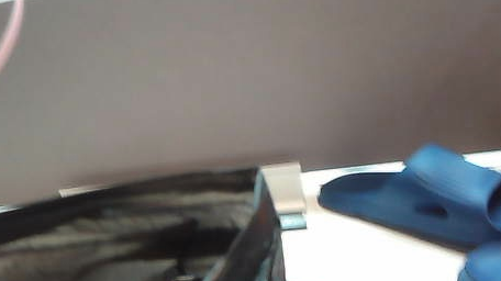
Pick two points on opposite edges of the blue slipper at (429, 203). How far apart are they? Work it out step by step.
True size ≈ 10.4 cm
Opposite edges: (420, 236), (446, 149)
Size in pixels = √((446 - 420)² + (236 - 149)²) = 91 px
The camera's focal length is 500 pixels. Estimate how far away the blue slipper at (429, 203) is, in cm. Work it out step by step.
Distance = focal length × true size / size in pixels = 500 × 10.4 / 91 = 57.1 cm
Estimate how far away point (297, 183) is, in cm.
70.5
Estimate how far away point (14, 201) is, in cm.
85.0
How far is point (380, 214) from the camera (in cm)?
59.5
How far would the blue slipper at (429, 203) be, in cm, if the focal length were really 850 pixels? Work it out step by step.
Distance = focal length × true size / size in pixels = 850 × 10.4 / 91 = 97.1 cm
